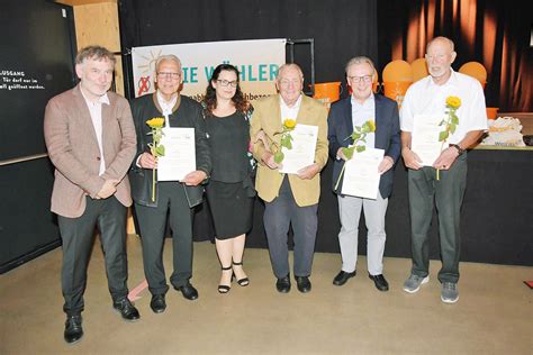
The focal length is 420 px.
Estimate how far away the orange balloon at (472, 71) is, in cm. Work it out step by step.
Endpoints: (459, 67), (486, 84)
True size ≈ 30.2 cm
Size in the image = √((486 − 459)² + (84 − 67)²) = 32 px
Distance = focal length × true size ÷ size in the image = 420 × 30.2 ÷ 32 = 396.4 cm
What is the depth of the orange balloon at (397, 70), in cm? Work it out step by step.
Endpoints: (382, 74), (413, 74)
True size ≈ 27.5 cm
Size in the image = 413 − 382 = 31 px
Distance = focal length × true size ÷ size in the image = 420 × 27.5 ÷ 31 = 372.6 cm
